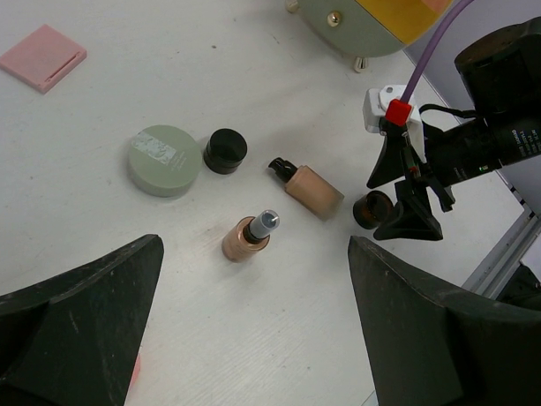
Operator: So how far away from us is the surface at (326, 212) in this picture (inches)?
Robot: The camera is 17.1 inches from the surface at (326, 212).
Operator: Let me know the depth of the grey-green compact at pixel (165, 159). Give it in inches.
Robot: It's 14.4 inches away.
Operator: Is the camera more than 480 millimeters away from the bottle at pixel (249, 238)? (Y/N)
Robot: N
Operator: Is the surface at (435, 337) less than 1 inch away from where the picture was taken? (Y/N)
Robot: N
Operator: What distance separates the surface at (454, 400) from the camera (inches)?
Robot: Approximately 2.7 inches.
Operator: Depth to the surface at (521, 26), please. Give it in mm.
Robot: Looks like 291 millimeters.
